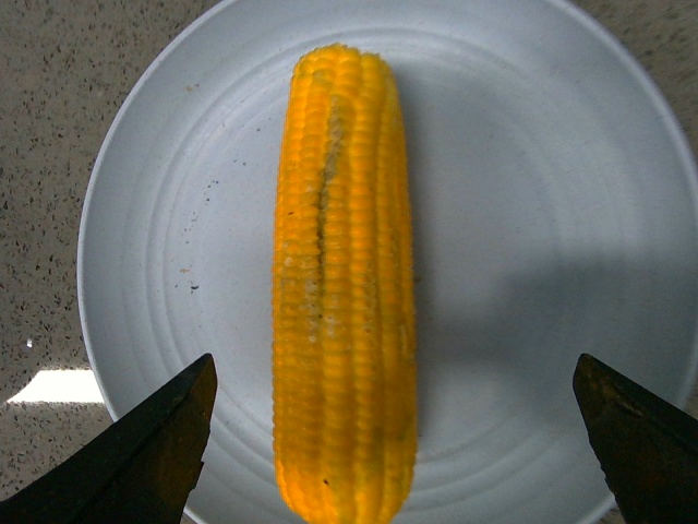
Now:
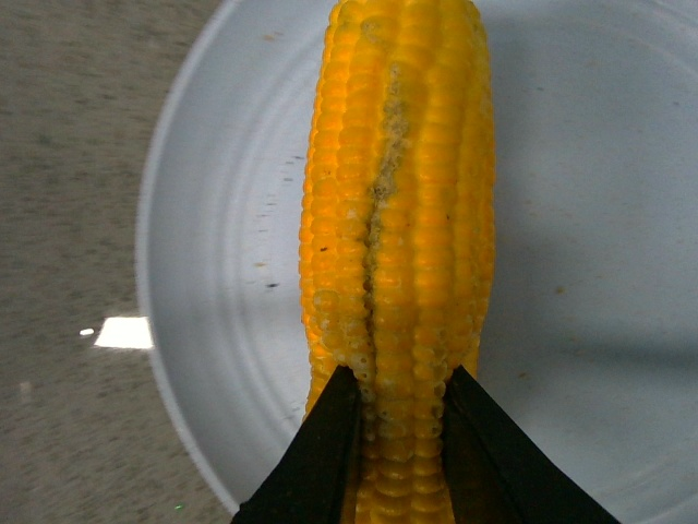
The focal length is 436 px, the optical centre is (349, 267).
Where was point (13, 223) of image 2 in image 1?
out of view
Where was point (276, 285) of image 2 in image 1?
[198, 287]
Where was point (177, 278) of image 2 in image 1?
[110, 282]
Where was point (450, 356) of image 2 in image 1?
moved
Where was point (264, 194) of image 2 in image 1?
[187, 212]
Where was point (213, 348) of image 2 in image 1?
[141, 342]
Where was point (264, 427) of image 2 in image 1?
hidden
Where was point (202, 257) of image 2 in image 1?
[133, 264]
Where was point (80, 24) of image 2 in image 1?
[37, 76]
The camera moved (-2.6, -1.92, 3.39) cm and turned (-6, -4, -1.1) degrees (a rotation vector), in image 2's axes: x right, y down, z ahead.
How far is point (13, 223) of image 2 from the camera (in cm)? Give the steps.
Match in image 1: out of view, so can't triangulate
Estimated depth ≈ 20.9 cm
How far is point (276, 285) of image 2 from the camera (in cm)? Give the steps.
Match in image 1: (198, 287)
Lens distortion: small
Corrected for the turn = (198, 287) rotated by (6, 4, 1.1) degrees = (231, 239)
Shift in y = 239 - 285 = -46 px
Pixels from centre = 239 - 267 = -28 px
Depth = (focal length * move down - pixels from centre * move ahead) / shift = (436 * (-1.92) - (-28) * 3.39) / (-46) = (-837.12 - (-94.92)) / (-46) = -742.2 / (-46) = 16.1 cm
